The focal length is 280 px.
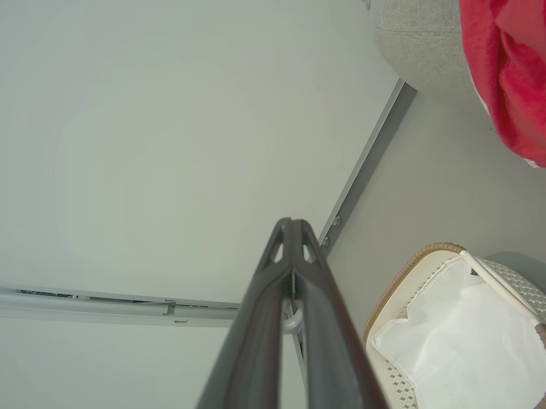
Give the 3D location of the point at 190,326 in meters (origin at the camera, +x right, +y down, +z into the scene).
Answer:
(-0.242, 0.361, 0.831)

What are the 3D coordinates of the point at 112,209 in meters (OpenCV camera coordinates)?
(-0.411, 0.014, 0.728)

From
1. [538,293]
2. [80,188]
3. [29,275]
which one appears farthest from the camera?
[29,275]

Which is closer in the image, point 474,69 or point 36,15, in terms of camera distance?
point 474,69

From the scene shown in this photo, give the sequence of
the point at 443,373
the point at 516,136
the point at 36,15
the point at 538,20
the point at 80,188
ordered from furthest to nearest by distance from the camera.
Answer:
the point at 80,188 > the point at 36,15 > the point at 443,373 > the point at 516,136 > the point at 538,20

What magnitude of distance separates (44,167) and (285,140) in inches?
22.15

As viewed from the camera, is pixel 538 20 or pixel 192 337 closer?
pixel 538 20

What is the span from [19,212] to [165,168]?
0.376m

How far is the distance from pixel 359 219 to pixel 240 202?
0.356m

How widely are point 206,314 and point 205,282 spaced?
0.103 metres

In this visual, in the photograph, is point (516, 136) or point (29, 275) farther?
point (29, 275)

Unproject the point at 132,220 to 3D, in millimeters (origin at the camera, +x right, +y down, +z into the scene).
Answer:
(-373, 43, 754)

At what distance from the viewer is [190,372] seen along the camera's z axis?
726 mm

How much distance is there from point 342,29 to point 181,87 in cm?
36.3

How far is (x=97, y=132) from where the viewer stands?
0.623 meters

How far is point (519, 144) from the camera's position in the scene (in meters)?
0.217

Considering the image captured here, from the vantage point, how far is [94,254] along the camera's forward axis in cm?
79.3

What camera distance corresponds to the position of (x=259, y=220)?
0.815m

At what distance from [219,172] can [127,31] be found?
34.4 cm

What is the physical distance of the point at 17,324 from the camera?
67.5cm

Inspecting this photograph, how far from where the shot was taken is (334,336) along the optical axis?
0.062 meters

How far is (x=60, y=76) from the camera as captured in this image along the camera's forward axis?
1.825 ft

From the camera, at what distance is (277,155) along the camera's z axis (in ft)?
2.345
